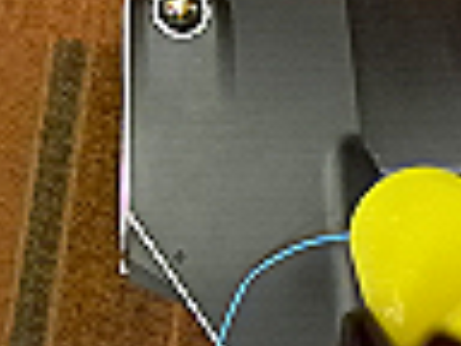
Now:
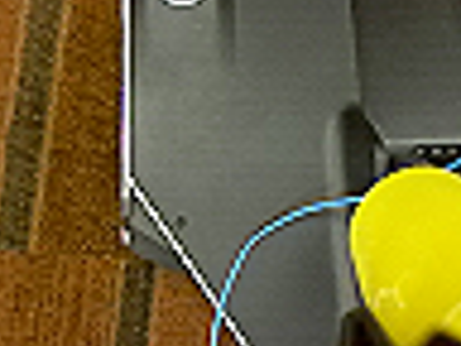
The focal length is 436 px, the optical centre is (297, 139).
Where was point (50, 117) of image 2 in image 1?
[52, 319]
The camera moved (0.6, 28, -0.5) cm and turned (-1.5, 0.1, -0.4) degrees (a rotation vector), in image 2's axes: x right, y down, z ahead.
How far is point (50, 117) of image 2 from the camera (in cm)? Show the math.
Match in image 1: (52, 319)
Lens distortion: small
Corrected for the turn = (52, 319) rotated by (1.5, -0.1, 0.4) degrees = (52, 304)
Parallax in y = 304 - 117 = 187 px
Pixels from centre = 304 - 139 = 165 px
Depth = (focal length · move down - pixels from centre · move ahead) / parallax = (436 · 28 - 165 · (-0.5)) / 187 = (12208 - (-82.5)) / 187 = 12290.5 / 187 = 65.7 cm
